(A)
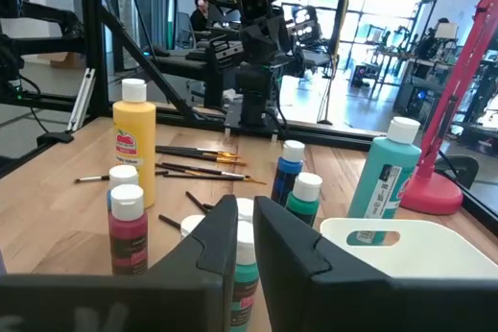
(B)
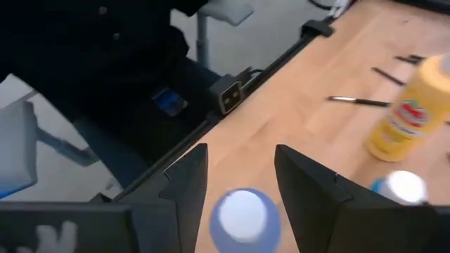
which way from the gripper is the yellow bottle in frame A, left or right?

left

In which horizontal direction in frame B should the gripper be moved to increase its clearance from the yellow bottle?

left

